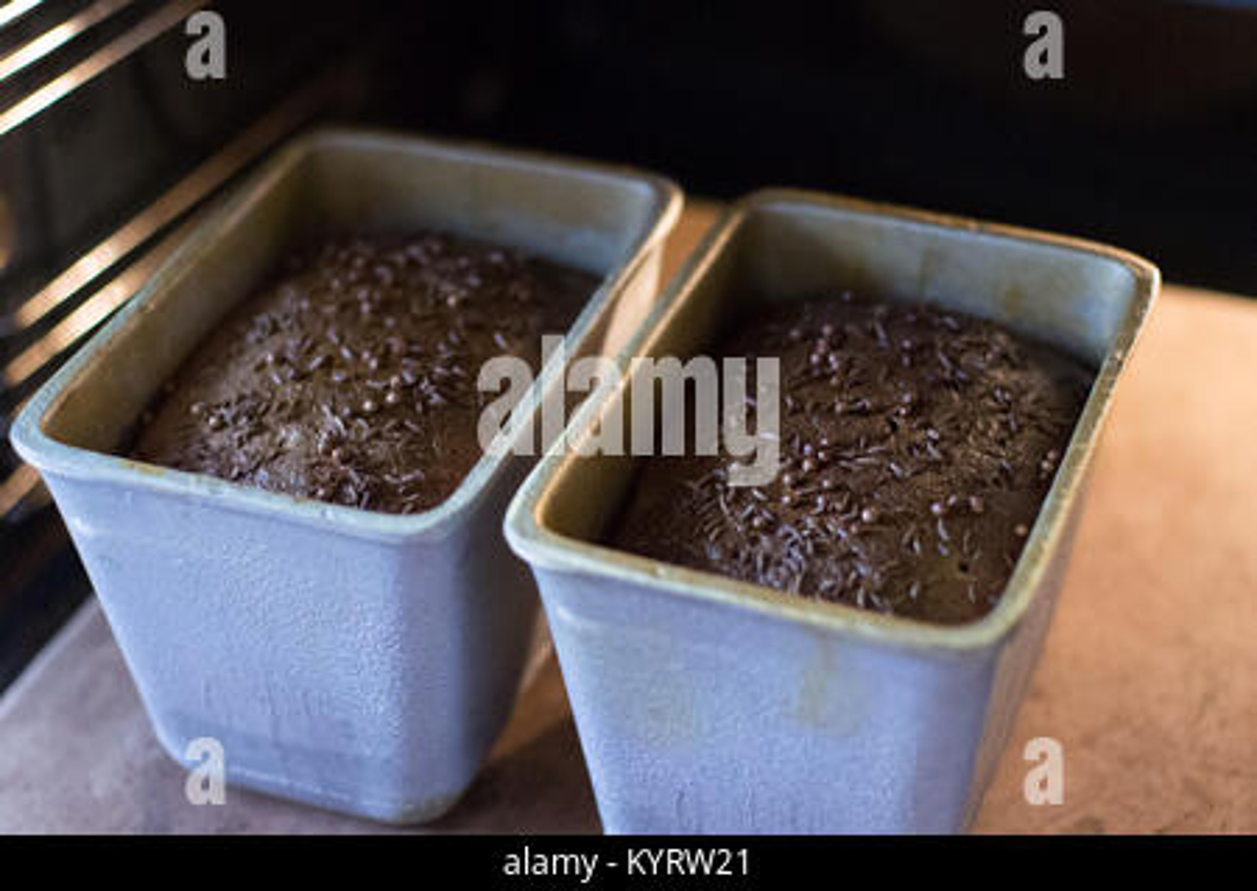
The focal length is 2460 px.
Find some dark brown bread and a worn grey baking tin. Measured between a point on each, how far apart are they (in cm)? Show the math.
Dark brown bread: pixel (875, 462), depth: about 60.3 cm
Worn grey baking tin: pixel (319, 579), depth: about 58.8 cm
Offset in the image plane: about 13.7 cm
Depth offset = 60.3 - 58.8 = 1.5 cm
Distance = sqrt(offset in the image plane^2 + depth offset^2) = sqrt(13.7^2 + 1.5^2) = 13.8 cm
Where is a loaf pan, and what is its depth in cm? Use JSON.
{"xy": [786, 660], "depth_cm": 55.3}
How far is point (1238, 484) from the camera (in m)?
0.76
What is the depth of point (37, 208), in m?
0.64
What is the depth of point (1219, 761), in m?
0.67
